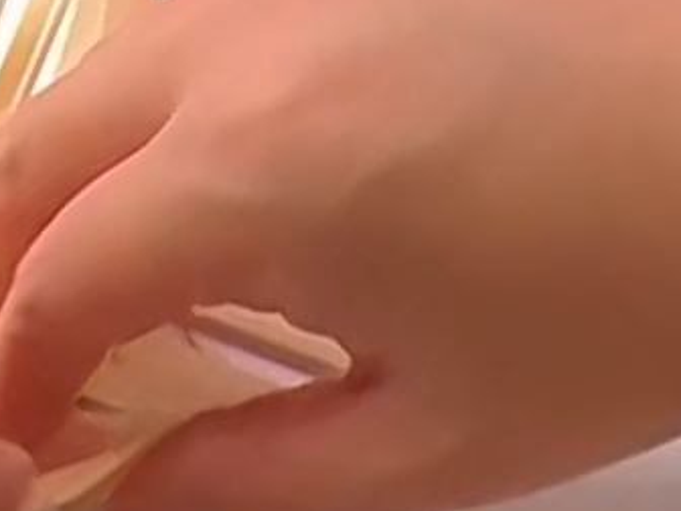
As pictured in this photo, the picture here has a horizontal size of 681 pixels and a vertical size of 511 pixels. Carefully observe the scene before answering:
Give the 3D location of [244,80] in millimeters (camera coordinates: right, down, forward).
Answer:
(-11, -21, 167)

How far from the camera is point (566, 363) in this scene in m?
0.170

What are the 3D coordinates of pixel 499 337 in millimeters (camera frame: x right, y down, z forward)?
(19, 10, 169)

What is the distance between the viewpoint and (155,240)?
170mm

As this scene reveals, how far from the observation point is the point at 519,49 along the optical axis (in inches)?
6.50

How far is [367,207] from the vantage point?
0.161m

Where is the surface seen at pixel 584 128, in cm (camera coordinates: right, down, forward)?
(2.8, -1.5, 16.3)

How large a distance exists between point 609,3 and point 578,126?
0.019m

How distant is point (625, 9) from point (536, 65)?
0.016 metres

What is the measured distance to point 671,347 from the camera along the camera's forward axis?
0.553ft

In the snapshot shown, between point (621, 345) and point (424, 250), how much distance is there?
27 millimetres

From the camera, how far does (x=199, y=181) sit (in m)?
0.165

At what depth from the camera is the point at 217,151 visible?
6.48 inches

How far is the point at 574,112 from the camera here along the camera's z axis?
0.534 feet

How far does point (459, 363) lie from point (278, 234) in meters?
0.028

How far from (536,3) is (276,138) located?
0.036 metres

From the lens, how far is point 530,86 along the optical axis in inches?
6.42

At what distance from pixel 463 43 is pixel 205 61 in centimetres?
3.2
